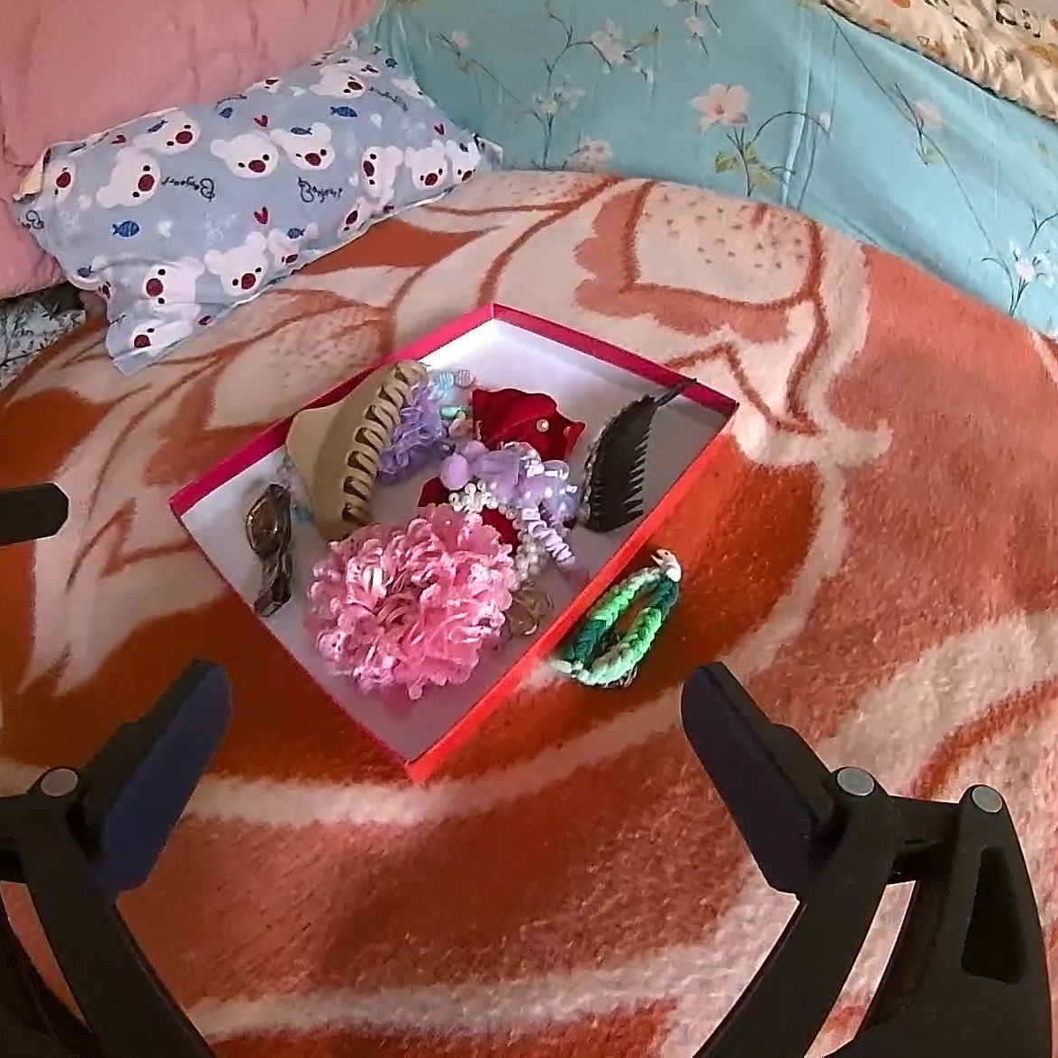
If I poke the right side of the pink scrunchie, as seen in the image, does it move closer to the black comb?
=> no
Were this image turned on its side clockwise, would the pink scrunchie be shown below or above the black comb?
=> above
